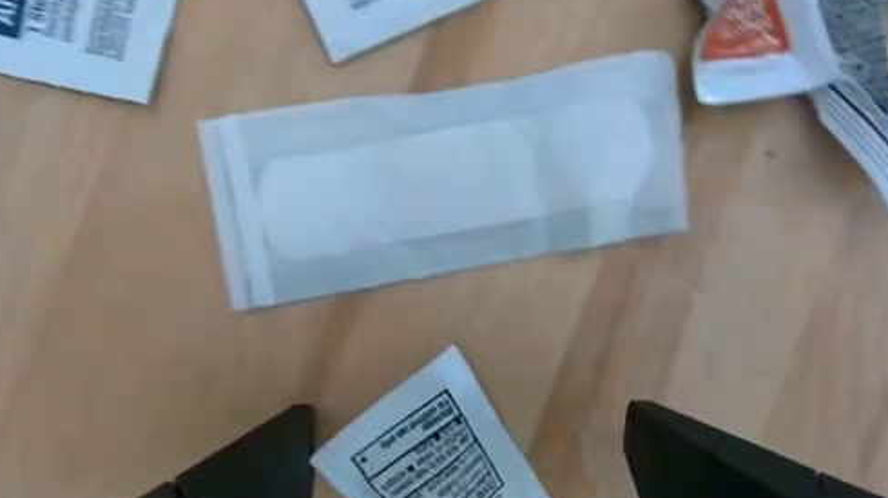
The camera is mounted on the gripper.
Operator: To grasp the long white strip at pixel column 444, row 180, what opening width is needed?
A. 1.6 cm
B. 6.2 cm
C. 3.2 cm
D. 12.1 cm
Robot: C
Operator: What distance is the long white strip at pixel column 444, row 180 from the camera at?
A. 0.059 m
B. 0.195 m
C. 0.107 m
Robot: C
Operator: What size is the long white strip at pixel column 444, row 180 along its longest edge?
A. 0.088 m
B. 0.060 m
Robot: A
